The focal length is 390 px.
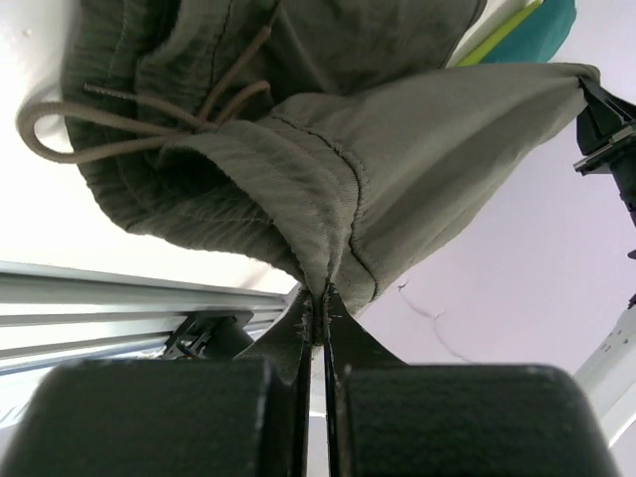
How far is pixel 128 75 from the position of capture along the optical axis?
0.172m

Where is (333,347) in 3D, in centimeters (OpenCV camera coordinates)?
(0.3, 2.4, 8.5)

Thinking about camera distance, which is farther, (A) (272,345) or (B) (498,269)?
(B) (498,269)

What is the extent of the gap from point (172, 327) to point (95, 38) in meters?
0.337

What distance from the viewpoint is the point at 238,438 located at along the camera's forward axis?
0.031 meters

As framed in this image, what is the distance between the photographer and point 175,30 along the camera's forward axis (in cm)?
16.4

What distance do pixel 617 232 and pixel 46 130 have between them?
2.921ft

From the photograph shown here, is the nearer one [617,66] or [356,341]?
[356,341]

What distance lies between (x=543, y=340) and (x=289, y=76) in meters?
0.719

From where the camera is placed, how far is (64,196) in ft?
0.663

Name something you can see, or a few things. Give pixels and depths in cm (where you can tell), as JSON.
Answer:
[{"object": "dark drawstring", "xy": [119, 124], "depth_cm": 17.6}, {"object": "cloth", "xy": [328, 169]}]

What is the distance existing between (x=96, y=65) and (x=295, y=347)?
0.152 m

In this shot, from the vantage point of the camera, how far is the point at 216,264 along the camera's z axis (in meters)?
0.407

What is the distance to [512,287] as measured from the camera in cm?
75.3

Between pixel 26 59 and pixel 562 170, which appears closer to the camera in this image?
pixel 26 59

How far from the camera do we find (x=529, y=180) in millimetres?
782

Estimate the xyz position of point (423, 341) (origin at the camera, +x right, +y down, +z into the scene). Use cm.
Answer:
(21.1, 20.7, 76.9)

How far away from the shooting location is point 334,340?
0.293 ft
